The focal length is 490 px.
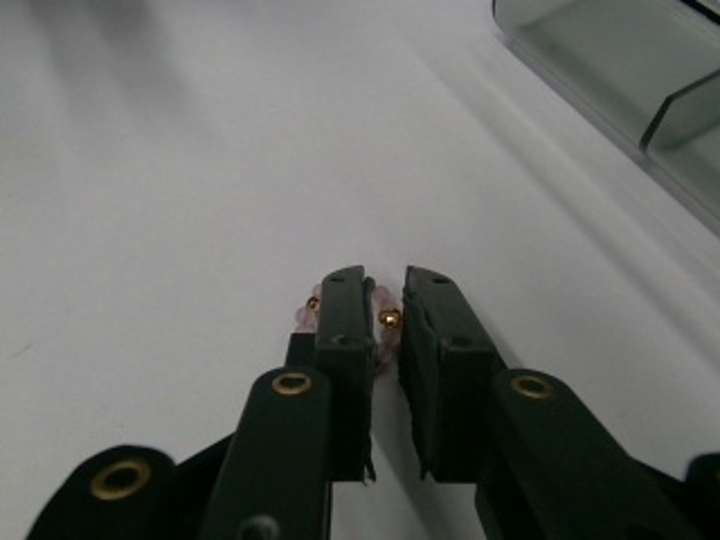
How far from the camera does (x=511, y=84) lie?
5.91 inches

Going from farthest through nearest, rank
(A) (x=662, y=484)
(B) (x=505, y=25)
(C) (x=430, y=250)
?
1. (B) (x=505, y=25)
2. (C) (x=430, y=250)
3. (A) (x=662, y=484)

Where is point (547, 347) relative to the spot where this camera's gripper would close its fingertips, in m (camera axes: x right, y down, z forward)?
(0.040, 0.011, 0.001)

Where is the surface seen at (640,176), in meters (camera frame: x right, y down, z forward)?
(0.073, -0.024, 0.131)

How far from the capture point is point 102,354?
12.5 centimetres

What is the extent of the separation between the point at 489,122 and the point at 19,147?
15.7cm

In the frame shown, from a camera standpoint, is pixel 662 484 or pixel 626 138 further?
pixel 626 138

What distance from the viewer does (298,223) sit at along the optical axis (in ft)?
0.447

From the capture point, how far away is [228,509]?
46 mm

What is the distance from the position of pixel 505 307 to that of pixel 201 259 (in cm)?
8.1

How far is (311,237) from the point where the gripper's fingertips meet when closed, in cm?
3.1

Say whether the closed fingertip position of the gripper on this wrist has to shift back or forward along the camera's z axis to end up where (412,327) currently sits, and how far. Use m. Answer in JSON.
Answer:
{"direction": "back", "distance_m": 0.026}

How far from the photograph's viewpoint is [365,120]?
0.150 meters

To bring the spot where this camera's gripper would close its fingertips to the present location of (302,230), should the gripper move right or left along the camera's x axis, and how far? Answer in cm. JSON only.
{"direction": "left", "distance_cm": 1.9}

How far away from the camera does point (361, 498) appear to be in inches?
4.07

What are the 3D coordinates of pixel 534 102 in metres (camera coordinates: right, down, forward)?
(0.051, -0.049, 0.146)

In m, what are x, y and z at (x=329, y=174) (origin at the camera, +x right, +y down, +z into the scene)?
(-0.009, -0.028, 0.143)

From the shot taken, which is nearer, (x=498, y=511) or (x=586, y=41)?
(x=498, y=511)

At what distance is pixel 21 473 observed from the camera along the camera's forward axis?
0.369 feet

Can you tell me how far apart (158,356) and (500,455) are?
0.092 metres

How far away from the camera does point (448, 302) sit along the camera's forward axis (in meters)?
0.085

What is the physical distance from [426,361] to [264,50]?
0.454ft

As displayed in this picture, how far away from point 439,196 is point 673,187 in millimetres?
57

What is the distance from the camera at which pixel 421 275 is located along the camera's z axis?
0.098 m

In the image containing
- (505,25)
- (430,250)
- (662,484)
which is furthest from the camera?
(505,25)

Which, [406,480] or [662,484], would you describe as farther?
[406,480]

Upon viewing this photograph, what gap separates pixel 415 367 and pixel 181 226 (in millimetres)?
89
